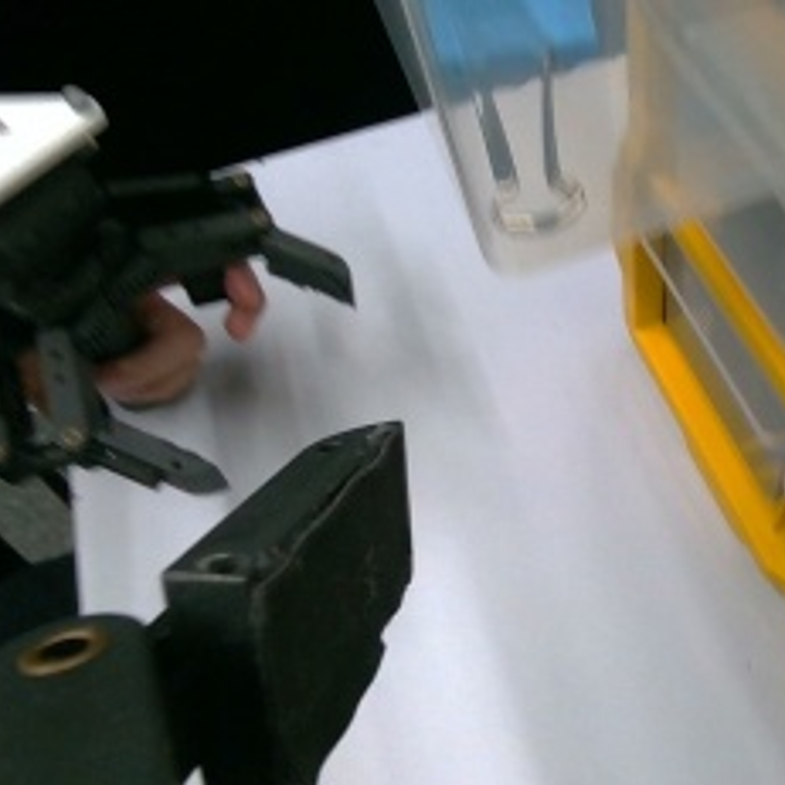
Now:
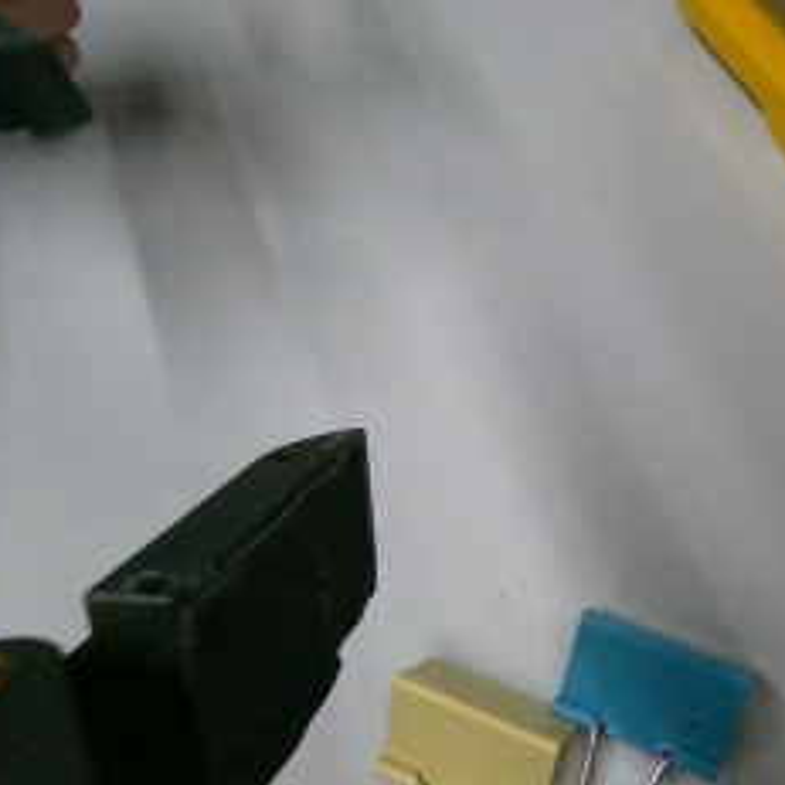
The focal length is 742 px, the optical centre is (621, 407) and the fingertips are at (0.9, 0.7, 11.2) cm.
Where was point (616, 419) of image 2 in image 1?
[557, 678]
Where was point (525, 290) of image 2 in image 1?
[502, 567]
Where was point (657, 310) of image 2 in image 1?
[594, 591]
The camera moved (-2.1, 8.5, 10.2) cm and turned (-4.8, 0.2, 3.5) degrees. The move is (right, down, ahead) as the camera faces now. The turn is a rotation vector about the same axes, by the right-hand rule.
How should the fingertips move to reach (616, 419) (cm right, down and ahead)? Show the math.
In image 1: (557, 678)
Lens distortion: small
Corrected for the turn = (557, 678) rotated by (4.8, -0.2, -3.5) degrees = (570, 613)
Parallax in y = 613 - 419 = 194 px
Pixels from centre = 613 - 407 = 206 px
Depth = (focal length · move down - pixels from centre · move ahead) / parallax = (742 · 8.5 - 206 · 10.2) / 194 = (6307 - 2101.2) / 194 = 4205.8 / 194 = 21.7 cm
Right of the camera = (x - centre x) · depth / focal length = (616 - 621) · 21.7 / 742 = -0.1 cm
Down from the camera = (y - centre y) · depth / focal length = (419 - 407) · 21.7 / 742 = 0.4 cm
Offset = (right, down, depth) - fingertips = (-0.1, 0.4, 21.7) - (0.9, 0.7, 11.2) = (-1.0, -0.3, 10.5) cm
Would closing now pinch that exact spot? no
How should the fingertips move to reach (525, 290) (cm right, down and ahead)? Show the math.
In image 1: (502, 567)
Lens distortion: small
Corrected for the turn = (502, 567) rotated by (4.8, -0.2, -3.5) degrees = (509, 510)
Parallax in y = 510 - 290 = 220 px
Pixels from centre = 510 - 407 = 103 px
Depth = (focal length · move down - pixels from centre · move ahead) / parallax = (742 · 8.5 - 103 · 10.2) / 220 = (6307 - 1050.6) / 220 = 5256.4 / 220 = 23.9 cm
Right of the camera = (x - centre x) · depth / focal length = (525 - 621) · 23.9 / 742 = -3.1 cm
Down from the camera = (y - centre y) · depth / focal length = (290 - 407) · 23.9 / 742 = -3.8 cm
Offset = (right, down, depth) - fingertips = (-3.1, -3.8, 23.9) - (0.9, 0.7, 11.2) = (-4.0, -4.5, 12.7) cm
Would closing now pinch that exact spot? no
